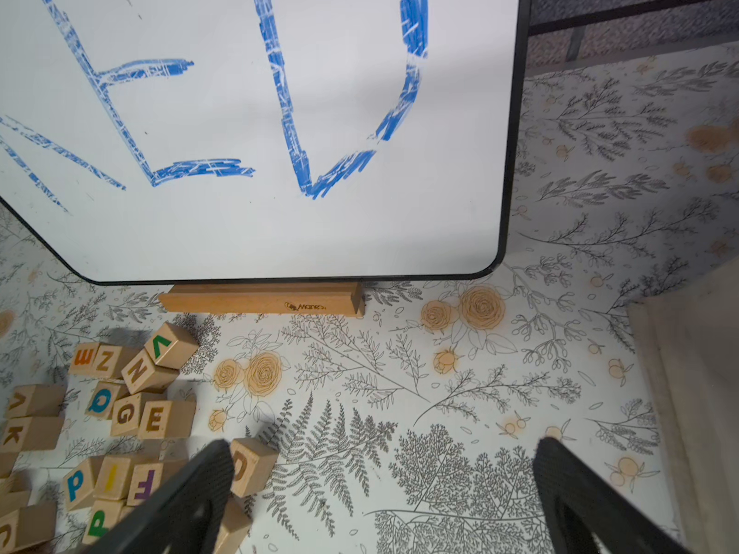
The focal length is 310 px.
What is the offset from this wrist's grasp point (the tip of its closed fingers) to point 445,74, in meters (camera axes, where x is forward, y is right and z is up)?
(0.064, 0.036, 0.148)

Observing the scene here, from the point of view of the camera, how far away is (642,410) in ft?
0.713

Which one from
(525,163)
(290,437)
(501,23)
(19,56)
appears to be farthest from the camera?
(525,163)

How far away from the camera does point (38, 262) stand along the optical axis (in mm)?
465

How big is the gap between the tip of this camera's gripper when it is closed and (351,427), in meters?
0.186

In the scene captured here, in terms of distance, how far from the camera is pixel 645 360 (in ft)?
0.737

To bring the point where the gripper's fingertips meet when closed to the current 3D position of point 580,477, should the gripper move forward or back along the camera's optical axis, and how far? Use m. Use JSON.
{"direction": "back", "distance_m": 0.020}

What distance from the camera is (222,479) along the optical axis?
9.3cm

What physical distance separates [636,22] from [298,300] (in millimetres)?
470

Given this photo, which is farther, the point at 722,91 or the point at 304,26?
the point at 722,91

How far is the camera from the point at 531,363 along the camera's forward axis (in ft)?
0.814

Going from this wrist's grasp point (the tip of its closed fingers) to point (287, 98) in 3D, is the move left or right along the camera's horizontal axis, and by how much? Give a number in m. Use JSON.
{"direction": "left", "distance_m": 0.051}

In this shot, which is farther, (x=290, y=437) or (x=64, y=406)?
(x=64, y=406)

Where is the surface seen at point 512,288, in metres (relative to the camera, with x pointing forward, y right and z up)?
(0.275, 0.129, -0.010)

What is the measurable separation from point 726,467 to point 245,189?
1.094 ft

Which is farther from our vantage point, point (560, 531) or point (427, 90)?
point (427, 90)

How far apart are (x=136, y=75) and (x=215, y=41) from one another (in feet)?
0.194

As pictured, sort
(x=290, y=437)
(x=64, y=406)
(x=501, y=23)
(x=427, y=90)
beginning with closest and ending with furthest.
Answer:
(x=501, y=23) < (x=427, y=90) < (x=290, y=437) < (x=64, y=406)

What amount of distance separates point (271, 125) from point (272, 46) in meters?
0.039

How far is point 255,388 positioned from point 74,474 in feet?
0.554

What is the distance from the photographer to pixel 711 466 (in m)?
0.186

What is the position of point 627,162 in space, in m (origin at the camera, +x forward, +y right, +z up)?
(0.293, 0.250, 0.103)

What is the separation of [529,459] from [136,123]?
349 mm

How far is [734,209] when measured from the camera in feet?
0.828

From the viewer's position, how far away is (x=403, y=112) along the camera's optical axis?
17.4cm

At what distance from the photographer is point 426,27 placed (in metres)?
0.149

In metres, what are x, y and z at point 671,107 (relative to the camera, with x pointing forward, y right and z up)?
(0.303, 0.304, 0.159)
